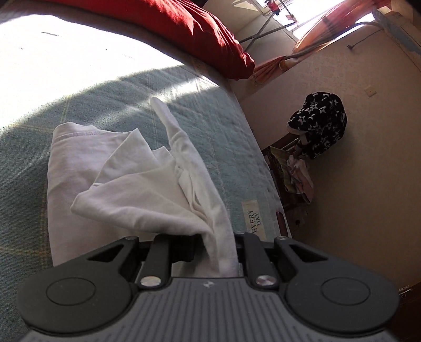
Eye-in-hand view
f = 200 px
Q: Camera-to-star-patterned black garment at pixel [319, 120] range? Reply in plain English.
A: 98.4 cm.
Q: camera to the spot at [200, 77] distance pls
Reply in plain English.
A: It's about 59.3 cm away.
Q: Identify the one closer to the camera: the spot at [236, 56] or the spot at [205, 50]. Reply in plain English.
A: Should be the spot at [205, 50].
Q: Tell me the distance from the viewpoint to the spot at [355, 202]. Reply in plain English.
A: That's 109.5 cm.
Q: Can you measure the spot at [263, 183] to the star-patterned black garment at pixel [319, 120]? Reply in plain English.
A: My estimate is 72.6 cm.
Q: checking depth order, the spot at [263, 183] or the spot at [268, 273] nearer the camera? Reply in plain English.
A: the spot at [268, 273]
